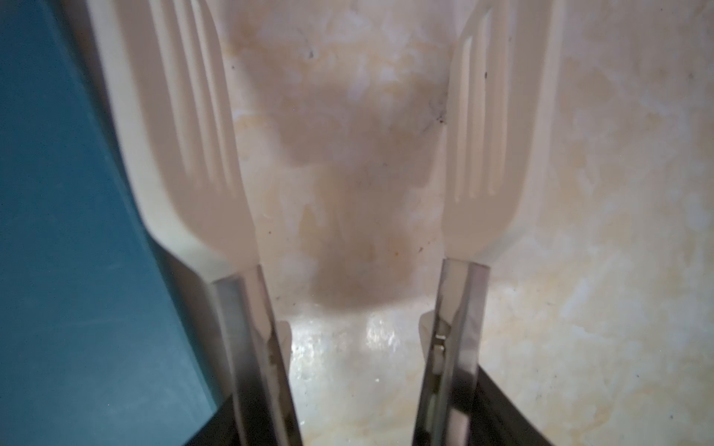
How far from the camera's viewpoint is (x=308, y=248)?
0.11 metres

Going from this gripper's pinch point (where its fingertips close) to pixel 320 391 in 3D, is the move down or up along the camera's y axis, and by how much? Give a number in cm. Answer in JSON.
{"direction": "down", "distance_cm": 3.0}

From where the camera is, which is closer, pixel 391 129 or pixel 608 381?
pixel 391 129

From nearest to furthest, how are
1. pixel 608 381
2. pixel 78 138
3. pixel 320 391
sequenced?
1. pixel 78 138
2. pixel 320 391
3. pixel 608 381

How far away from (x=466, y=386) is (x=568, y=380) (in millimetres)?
133

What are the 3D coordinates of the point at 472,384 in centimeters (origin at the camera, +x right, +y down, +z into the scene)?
(3.0, 4.2, 6.7)

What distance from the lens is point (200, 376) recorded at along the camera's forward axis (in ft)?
0.34

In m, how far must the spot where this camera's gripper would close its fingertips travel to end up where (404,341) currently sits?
0.04

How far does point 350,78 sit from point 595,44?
12.2cm

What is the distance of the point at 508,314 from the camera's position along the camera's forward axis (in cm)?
13.4

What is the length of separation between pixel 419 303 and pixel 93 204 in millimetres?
140

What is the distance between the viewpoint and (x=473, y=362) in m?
0.07

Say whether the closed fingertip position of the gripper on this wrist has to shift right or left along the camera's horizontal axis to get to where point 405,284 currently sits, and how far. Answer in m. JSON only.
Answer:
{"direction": "right", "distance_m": 0.023}

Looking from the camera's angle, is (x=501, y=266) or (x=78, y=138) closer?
(x=78, y=138)

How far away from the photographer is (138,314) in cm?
10.0

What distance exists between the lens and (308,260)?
114 mm

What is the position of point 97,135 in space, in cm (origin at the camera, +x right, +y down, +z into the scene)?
(-9.4, -2.7, 8.9)

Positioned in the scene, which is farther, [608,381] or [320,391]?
[608,381]

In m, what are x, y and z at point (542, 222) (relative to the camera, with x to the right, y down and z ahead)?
(0.094, 0.003, 0.130)

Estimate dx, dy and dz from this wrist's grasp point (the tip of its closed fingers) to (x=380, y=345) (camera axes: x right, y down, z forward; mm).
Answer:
(11, 9, 31)

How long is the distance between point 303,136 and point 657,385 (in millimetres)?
256

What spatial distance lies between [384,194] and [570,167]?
0.323 ft

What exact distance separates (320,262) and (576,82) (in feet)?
0.49

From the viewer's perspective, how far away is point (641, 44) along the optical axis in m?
0.13

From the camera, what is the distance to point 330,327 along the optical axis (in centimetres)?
12.0

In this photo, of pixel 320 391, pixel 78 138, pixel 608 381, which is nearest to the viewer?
pixel 78 138

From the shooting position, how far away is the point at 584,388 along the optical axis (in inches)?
5.89
